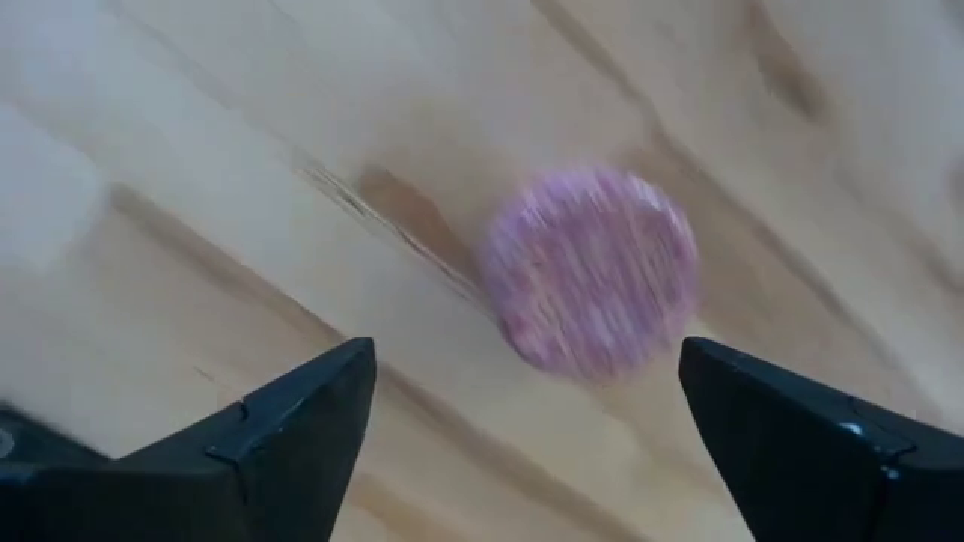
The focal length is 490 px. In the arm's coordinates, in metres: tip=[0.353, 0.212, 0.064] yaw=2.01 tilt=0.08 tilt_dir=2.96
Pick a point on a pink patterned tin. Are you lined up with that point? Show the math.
Pink patterned tin: at (592, 291)
Where the gripper would land: (524, 307)
Error right in the image: about 0.019 m
Error up in the image: about 0.004 m
Image right, in the arm's axes = (cos(yaw), sin(yaw)) = (cos(2.01), sin(2.01)) = (-0.425, 0.905)
Image up, in the arm's axes = (-sin(yaw), cos(yaw)) = (-0.905, -0.425)
Move = error right * image right + error up * image up = 0.019 * (-0.425, 0.905) + 0.004 * (-0.905, -0.425) = (-0.012, 0.015) m
Target = tip + move = (0.353, 0.212) + (-0.012, 0.015) = (0.341, 0.227) m
Distance to move = sqrt((-0.012)^2 + 0.015^2) = 0.019 m
Lined up (within 0.02 m)? 0.019 < 0.02, so yes
